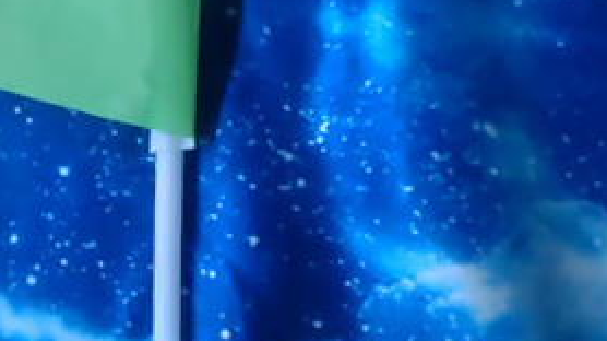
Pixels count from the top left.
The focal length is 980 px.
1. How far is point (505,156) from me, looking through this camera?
0.272 meters
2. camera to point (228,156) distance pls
0.268 meters
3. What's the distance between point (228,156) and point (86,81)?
0.044 meters
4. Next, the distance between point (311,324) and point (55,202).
0.077 meters
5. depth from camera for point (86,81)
0.266 meters
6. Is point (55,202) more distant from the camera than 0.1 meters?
yes
